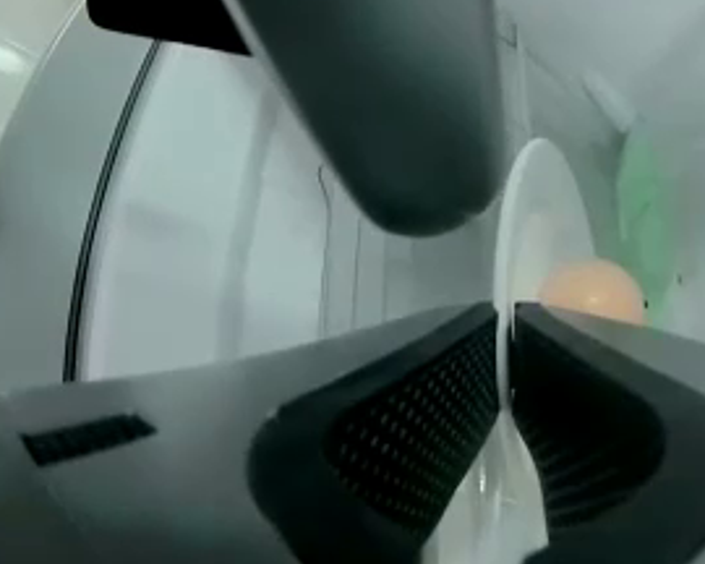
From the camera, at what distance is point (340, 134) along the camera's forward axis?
0.064 meters

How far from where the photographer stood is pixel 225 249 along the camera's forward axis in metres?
0.243

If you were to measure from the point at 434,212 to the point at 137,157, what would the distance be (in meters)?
0.188

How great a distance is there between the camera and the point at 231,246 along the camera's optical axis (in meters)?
0.246

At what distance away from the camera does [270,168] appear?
259 millimetres

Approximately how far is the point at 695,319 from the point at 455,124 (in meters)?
0.408

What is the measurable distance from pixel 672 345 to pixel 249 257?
0.227 meters

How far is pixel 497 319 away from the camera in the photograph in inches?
3.51

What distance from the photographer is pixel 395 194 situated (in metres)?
0.075

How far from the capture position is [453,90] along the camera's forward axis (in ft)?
0.182

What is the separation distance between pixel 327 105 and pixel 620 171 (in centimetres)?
30.7

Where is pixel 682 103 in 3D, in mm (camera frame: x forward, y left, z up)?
(221, -261, 126)

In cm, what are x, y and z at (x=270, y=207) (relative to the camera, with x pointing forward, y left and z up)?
(26.0, 5.2, 4.4)

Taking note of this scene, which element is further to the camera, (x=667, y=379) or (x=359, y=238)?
(x=359, y=238)

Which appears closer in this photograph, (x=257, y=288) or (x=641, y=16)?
(x=641, y=16)

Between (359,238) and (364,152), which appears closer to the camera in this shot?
(364,152)

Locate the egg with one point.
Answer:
(591, 291)

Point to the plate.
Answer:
[528, 228]

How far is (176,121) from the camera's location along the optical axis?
219mm
